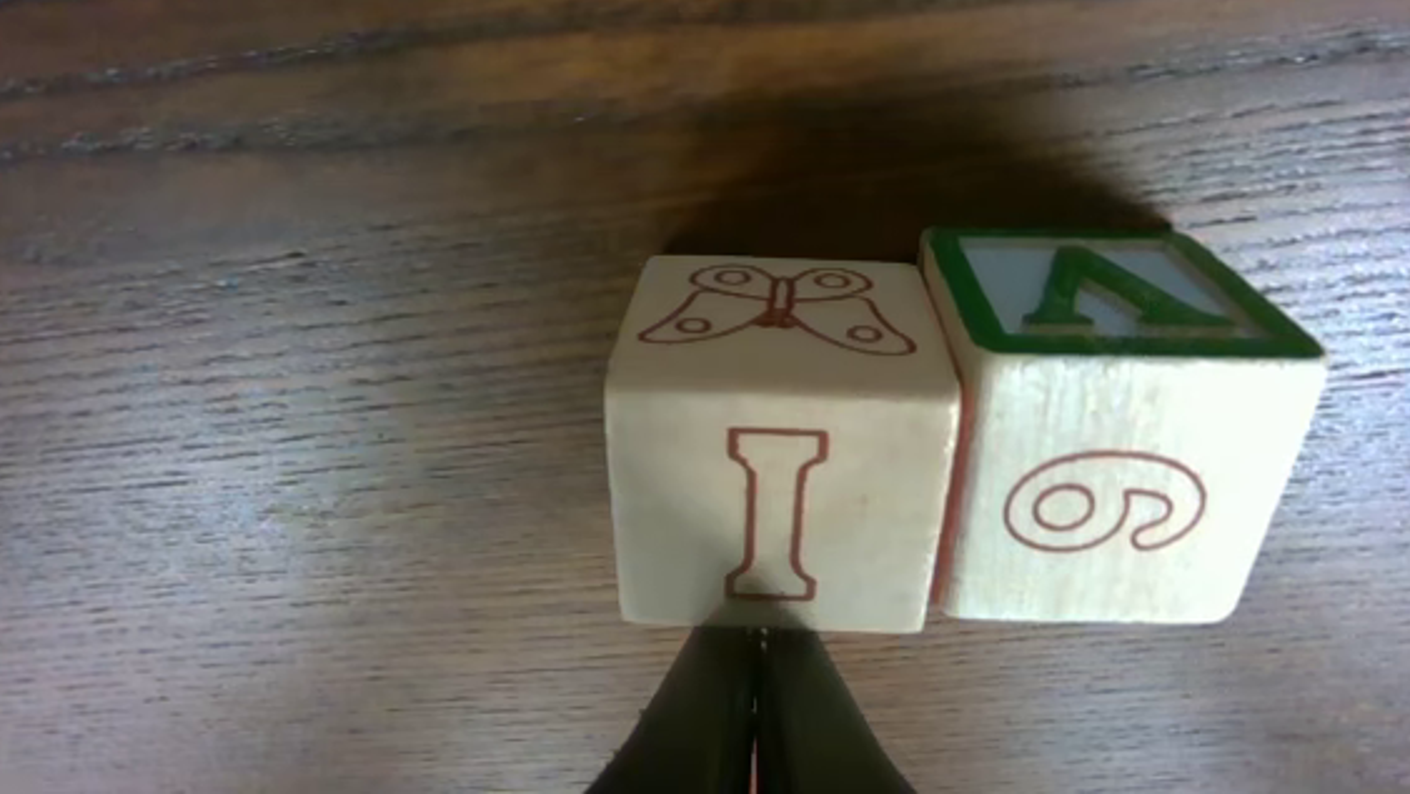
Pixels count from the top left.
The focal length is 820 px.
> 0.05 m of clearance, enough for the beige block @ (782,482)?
yes
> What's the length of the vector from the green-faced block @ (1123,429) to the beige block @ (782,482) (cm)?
2.9 cm
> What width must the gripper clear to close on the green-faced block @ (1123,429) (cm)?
2.9 cm
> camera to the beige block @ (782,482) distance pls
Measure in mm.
72 mm
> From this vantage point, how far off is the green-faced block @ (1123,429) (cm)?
6.8 cm
